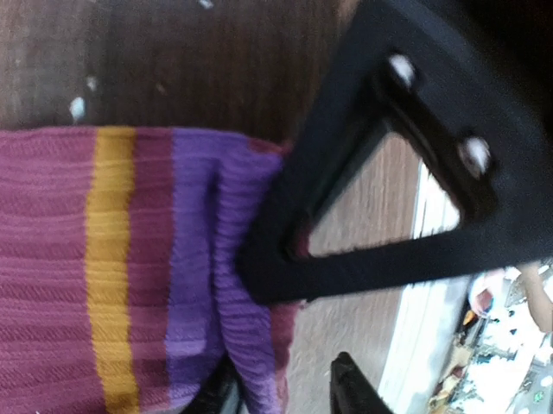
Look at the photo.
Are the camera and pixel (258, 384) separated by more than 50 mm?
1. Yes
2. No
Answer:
1
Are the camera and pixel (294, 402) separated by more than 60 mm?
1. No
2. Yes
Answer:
2
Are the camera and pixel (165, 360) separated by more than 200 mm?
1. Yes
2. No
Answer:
2
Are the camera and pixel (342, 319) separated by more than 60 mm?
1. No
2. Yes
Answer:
2
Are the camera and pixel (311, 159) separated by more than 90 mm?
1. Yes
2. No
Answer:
2
